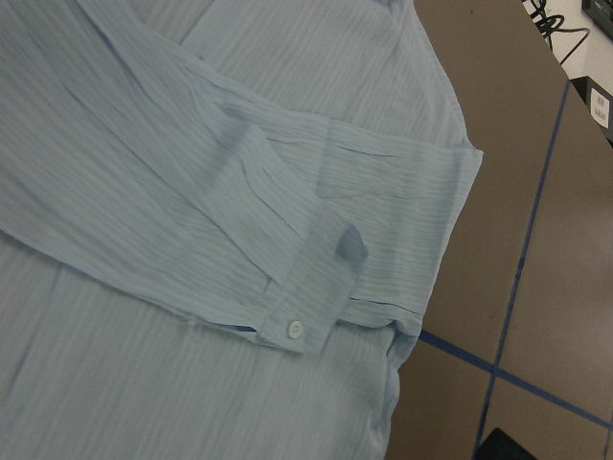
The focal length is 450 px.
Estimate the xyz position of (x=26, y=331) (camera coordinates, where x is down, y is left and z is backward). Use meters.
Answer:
(0.049, 0.140, -0.222)

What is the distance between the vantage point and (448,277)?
0.444 metres

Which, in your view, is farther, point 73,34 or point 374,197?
point 374,197

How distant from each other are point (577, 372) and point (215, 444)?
57.5 cm

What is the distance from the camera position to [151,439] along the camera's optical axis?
0.263 meters

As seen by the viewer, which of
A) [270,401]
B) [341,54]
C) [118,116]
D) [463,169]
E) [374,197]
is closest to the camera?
[118,116]

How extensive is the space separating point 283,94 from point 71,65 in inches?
5.38

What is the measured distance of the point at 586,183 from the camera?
2.125ft

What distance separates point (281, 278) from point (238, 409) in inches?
3.61

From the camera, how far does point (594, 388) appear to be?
68.4 cm

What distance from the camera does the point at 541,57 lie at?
55.5cm

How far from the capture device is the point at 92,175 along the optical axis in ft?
0.776

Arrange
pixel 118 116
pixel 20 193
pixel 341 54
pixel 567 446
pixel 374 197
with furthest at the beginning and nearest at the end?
pixel 567 446 → pixel 374 197 → pixel 341 54 → pixel 118 116 → pixel 20 193

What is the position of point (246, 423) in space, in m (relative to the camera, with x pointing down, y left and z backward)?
(0.129, 0.041, -0.303)

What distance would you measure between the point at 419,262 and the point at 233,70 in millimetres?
225

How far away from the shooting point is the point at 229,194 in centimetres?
28.6

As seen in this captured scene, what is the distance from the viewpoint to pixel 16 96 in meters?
0.215

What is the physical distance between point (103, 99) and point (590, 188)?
67.2 centimetres

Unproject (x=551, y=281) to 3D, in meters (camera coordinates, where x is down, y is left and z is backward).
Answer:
(0.064, -0.320, -0.583)

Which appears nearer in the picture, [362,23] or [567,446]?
[362,23]

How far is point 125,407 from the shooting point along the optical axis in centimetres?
25.3

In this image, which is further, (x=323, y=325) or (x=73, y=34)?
(x=323, y=325)
